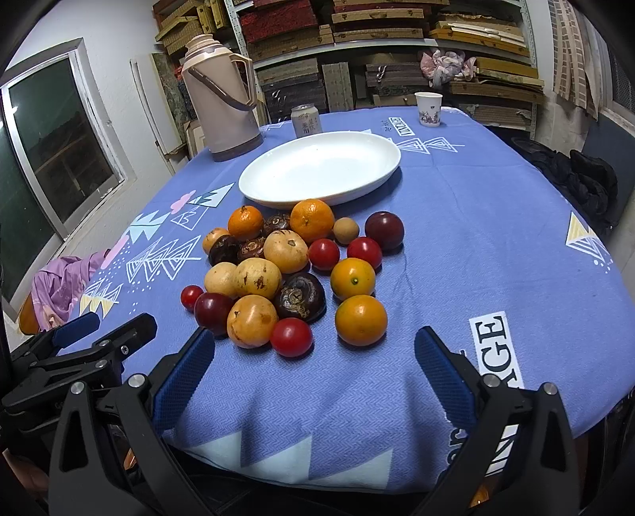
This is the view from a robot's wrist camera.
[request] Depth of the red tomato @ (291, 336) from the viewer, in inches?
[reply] 6.6 inches
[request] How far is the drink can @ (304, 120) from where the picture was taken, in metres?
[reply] 0.483 metres
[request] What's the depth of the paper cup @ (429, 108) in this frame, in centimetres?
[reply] 45.7 centimetres
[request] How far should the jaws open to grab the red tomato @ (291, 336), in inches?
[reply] 1.2 inches
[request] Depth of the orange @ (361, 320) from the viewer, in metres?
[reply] 0.158 metres
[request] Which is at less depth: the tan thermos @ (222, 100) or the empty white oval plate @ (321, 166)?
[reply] The empty white oval plate
